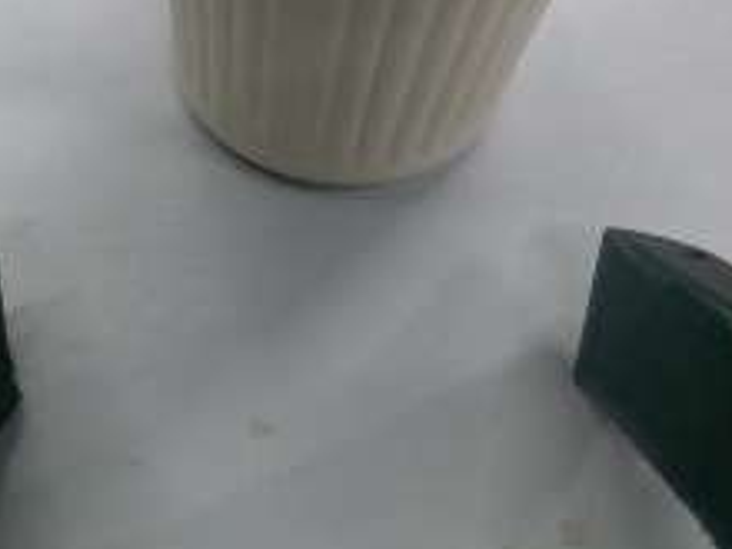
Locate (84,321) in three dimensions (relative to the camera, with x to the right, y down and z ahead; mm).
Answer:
(-42, 7, 102)

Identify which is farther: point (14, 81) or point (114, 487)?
point (14, 81)

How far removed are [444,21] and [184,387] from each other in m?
0.06

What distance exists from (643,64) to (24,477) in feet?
0.41

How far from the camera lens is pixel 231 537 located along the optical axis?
94mm

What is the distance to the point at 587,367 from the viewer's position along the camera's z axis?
0.11 m

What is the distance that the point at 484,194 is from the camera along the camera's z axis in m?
0.12

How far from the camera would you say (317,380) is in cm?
10.5

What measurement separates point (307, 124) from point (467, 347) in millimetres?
40

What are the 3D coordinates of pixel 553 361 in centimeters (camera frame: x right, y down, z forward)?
(2.7, 1.3, 11.2)

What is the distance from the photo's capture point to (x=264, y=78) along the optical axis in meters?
0.10

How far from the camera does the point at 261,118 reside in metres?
0.11

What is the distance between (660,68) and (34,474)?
0.415 ft

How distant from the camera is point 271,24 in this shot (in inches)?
3.58

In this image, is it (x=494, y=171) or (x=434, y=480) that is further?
(x=494, y=171)

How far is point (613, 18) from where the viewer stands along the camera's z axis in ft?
0.47

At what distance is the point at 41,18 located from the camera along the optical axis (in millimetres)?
124

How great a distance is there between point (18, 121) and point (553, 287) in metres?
0.09

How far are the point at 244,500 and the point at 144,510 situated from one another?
0.53 inches

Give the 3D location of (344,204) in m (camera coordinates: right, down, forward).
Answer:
(-0.004, -0.011, 0.118)
